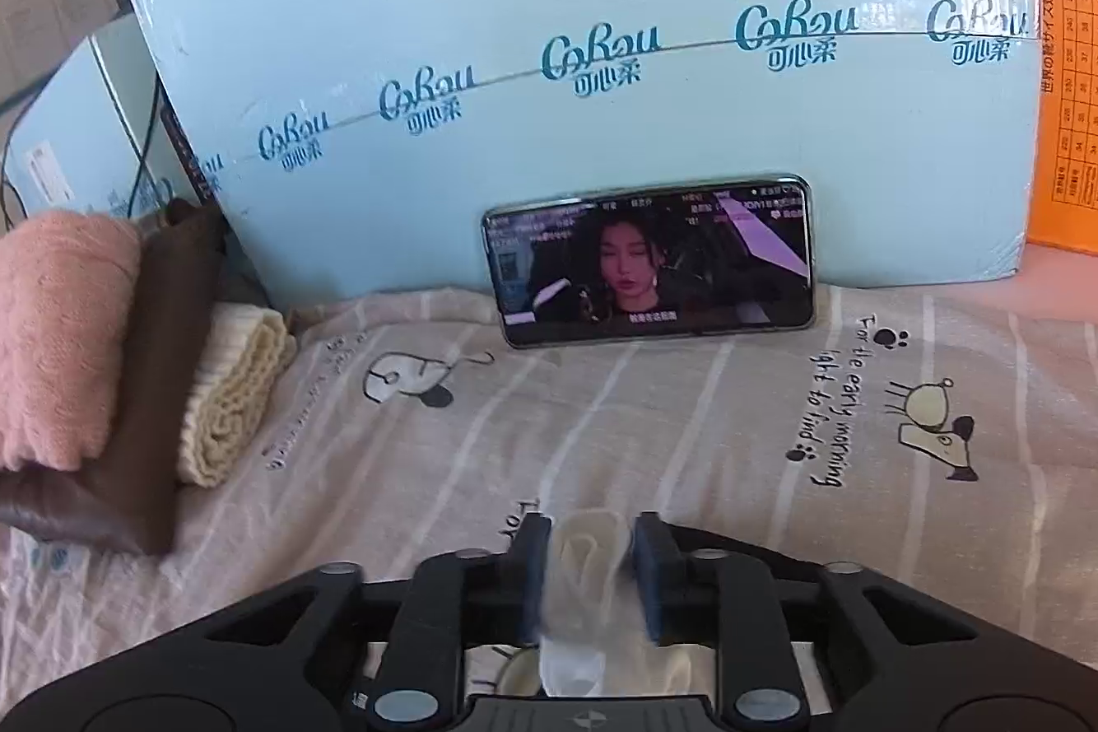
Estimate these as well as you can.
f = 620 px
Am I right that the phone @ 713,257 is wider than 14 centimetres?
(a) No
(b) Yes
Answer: (a) No
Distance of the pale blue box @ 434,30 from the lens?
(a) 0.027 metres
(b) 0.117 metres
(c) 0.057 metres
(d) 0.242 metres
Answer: (d) 0.242 metres
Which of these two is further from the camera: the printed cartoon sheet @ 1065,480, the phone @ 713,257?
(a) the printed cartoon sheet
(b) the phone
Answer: (b) the phone
